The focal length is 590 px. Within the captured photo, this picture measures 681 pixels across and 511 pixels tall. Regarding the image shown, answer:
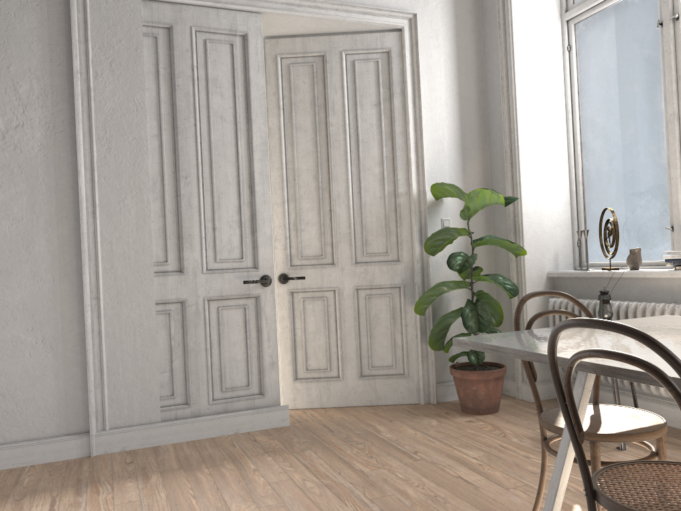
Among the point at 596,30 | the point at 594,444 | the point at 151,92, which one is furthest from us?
the point at 596,30

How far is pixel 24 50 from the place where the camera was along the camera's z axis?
137 inches

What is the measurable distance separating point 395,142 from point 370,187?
0.38 meters

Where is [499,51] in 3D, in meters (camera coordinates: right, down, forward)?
(1.19, -1.57, 4.44)

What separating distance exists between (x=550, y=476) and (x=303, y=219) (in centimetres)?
247

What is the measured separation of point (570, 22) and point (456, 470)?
11.3ft

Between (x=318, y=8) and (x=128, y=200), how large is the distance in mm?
1893

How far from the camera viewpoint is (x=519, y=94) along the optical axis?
4.36 m

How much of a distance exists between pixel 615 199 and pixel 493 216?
35.1 inches

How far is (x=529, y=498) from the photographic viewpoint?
8.54 ft

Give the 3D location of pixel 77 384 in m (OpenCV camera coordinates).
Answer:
(-1.58, 0.75, 3.54)

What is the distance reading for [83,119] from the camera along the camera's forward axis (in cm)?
358

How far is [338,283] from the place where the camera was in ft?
14.5

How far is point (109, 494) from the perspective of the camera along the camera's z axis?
2.90 meters

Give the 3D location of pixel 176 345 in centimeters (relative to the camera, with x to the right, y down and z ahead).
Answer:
(-105, 55, 379)

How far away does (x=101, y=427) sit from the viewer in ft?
11.7

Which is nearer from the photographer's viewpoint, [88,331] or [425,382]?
[88,331]

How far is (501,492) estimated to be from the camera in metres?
2.69

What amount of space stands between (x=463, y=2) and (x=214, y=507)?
4012 millimetres

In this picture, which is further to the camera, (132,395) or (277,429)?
(277,429)

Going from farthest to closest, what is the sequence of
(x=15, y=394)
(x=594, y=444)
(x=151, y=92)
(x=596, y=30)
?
(x=596, y=30), (x=151, y=92), (x=15, y=394), (x=594, y=444)

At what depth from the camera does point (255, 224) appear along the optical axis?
399 cm

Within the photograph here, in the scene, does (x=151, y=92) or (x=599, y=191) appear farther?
(x=599, y=191)
